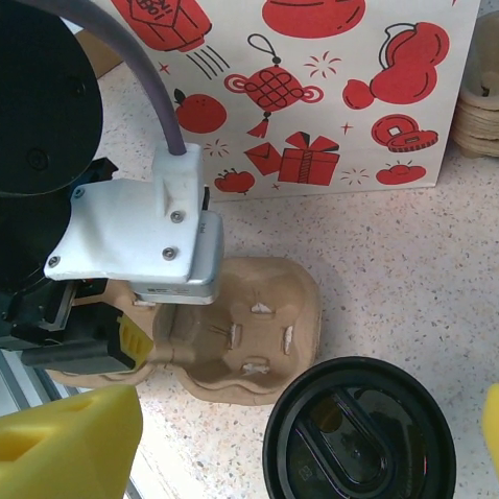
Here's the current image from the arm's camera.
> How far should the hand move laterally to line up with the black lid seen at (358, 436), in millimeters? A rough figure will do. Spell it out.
Twenty-two millimetres to the right
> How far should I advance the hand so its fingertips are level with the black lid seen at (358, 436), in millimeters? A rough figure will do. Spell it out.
Sixty millimetres
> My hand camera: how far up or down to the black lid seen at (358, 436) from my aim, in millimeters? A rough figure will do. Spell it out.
Eighty-four millimetres down
